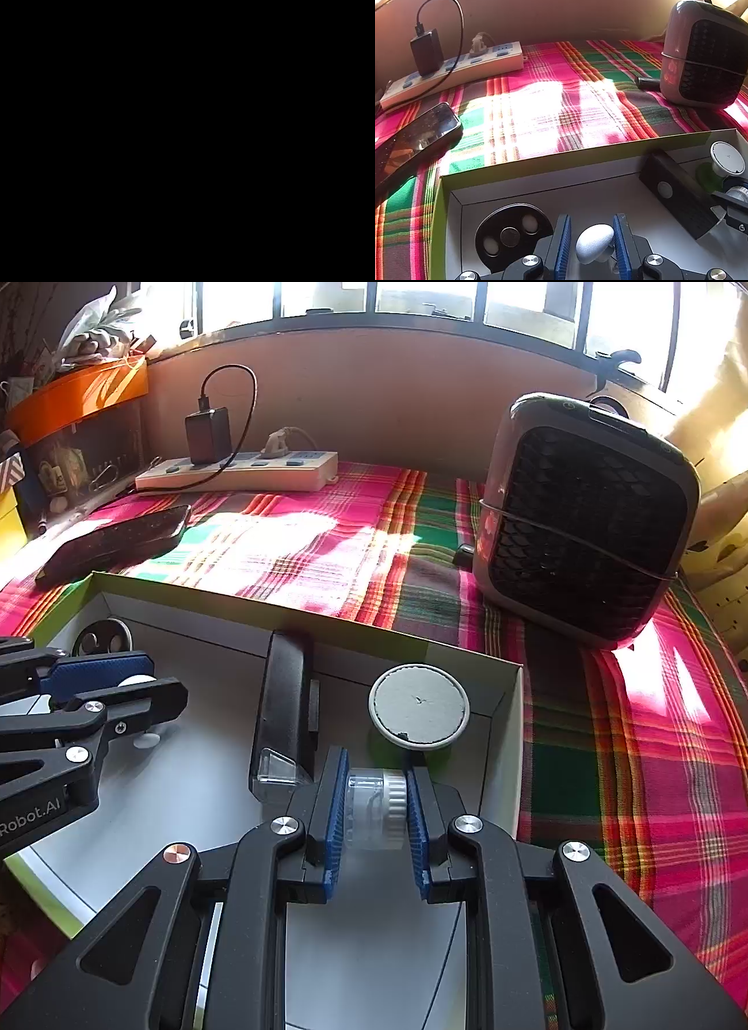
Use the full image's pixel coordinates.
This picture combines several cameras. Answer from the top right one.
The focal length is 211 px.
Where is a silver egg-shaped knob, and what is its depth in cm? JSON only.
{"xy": [593, 243], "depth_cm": 10.3}
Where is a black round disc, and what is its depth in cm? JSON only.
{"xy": [509, 237], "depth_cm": 10.2}
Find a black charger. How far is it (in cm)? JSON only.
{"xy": [427, 52], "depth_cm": 20.4}
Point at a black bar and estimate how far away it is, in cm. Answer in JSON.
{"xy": [679, 194], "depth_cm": 12.5}
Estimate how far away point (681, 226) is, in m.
0.13
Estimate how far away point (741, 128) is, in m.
0.22
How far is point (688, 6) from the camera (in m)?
0.15
